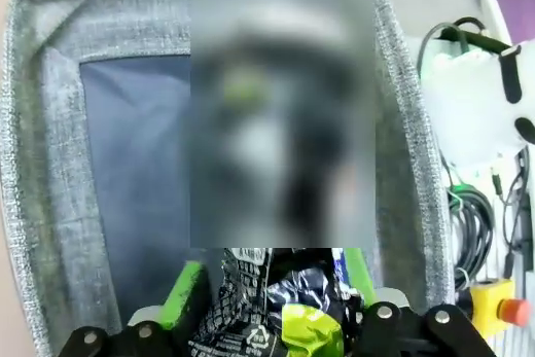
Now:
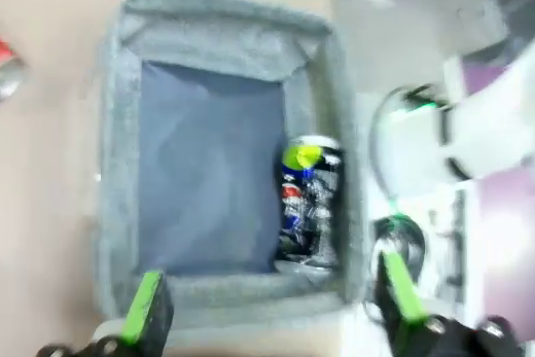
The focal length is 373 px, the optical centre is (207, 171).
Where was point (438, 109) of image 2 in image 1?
[498, 54]
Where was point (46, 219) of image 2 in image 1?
[1, 311]
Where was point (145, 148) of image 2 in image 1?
[108, 193]
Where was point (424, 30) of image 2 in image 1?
out of view
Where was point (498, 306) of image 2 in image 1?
out of view
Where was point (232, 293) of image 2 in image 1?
out of view
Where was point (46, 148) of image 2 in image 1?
out of view
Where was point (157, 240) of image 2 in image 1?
hidden
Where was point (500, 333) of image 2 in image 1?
on the gripper
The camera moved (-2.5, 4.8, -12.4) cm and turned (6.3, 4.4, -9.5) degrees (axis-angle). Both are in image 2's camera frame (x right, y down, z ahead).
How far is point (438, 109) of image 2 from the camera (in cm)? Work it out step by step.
Same point in image 1: (498, 54)
Lens distortion: too large to triangulate
Depth ≈ 46.2 cm
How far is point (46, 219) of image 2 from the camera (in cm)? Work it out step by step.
Same point in image 1: (1, 311)
Lens distortion: too large to triangulate
Depth ≈ 31.5 cm
